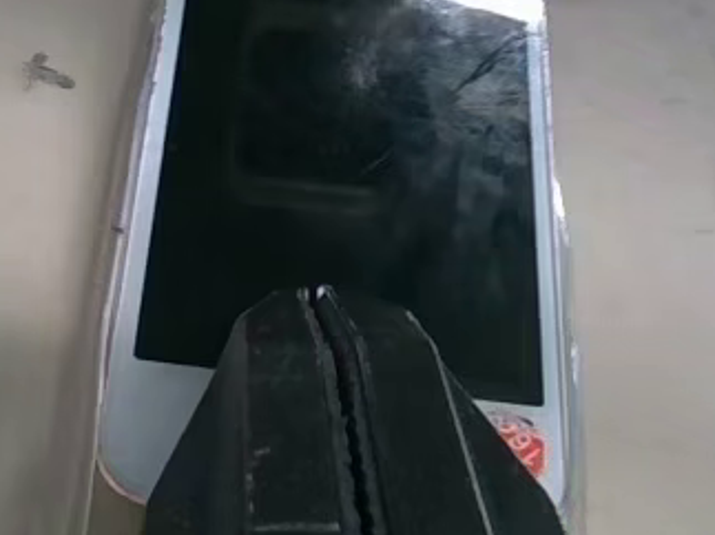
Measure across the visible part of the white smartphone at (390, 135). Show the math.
Physical size ≈ 5.6 cm
Endpoints: (139, 133), (548, 137)
Size in pixels = √((548 − 139)² + (137 − 133)²) = 409 px
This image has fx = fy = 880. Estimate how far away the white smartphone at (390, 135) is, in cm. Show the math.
Distance = focal length × physical size / size in pixels = 880 × 5.6 / 409 = 12.0 cm
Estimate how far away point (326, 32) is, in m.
0.12
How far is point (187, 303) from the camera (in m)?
0.11
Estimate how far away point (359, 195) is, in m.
0.11
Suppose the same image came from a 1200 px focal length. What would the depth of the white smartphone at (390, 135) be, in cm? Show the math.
Distance = focal length × physical size / size in pixels = 1200 × 5.6 / 409 = 16.4 cm
